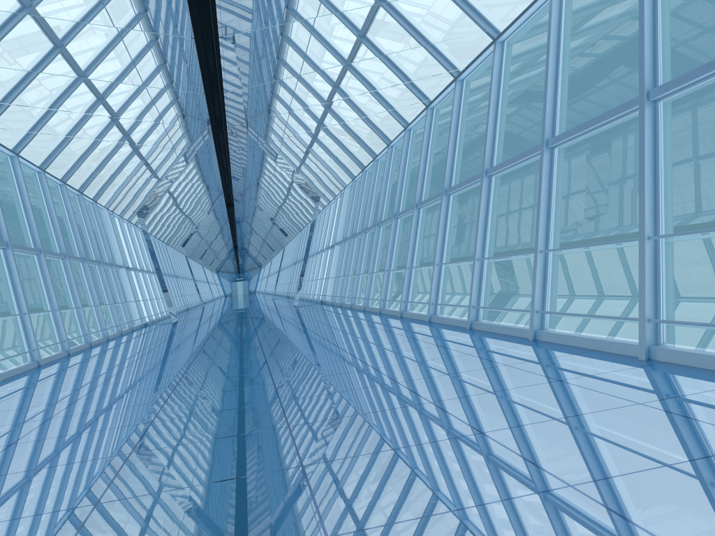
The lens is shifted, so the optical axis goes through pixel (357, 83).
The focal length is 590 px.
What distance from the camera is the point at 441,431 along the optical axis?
135 inches

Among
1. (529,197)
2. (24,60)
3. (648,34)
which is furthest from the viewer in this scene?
(529,197)

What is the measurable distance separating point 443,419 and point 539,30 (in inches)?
1708

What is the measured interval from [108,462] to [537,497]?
267 centimetres

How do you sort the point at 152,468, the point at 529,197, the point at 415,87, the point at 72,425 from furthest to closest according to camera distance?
the point at 529,197 → the point at 415,87 → the point at 72,425 → the point at 152,468

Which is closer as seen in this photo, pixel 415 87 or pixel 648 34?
pixel 648 34

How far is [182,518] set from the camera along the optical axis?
2564mm

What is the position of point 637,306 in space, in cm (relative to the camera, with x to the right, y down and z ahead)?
(1762, 1405, 3725)

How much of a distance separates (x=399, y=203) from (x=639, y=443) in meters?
12.3

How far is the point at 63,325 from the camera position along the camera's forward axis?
42.0ft

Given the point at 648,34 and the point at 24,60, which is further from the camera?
the point at 24,60

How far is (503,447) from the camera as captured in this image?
3.02 meters

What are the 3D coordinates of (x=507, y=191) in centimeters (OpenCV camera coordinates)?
(847, 607, 3328)

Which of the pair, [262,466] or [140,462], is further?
[140,462]

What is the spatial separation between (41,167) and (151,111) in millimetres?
7806

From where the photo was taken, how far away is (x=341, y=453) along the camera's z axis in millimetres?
3230

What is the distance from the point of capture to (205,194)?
17364mm

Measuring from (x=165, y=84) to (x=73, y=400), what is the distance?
380cm

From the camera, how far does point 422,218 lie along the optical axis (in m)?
27.9

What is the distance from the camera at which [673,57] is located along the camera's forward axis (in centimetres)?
4753

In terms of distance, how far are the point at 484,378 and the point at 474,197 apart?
26.8 meters

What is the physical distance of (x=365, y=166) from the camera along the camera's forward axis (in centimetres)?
2047

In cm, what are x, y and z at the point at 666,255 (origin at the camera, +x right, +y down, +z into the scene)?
(2088, 1163, 3996)
